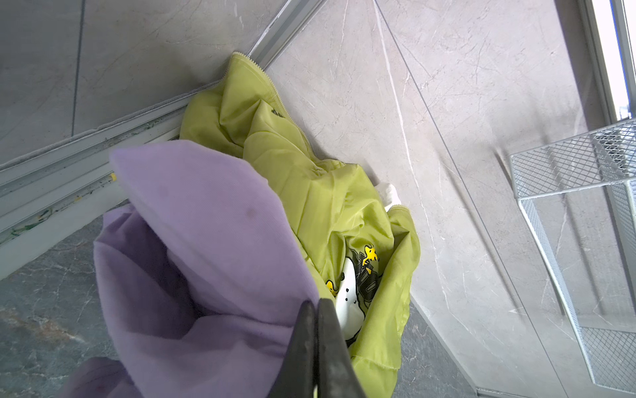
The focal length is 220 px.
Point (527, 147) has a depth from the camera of 345 mm.
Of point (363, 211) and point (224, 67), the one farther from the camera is point (224, 67).
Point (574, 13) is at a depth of 255 mm.
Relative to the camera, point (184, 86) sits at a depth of 330 mm.
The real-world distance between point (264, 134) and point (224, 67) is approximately 191 mm.
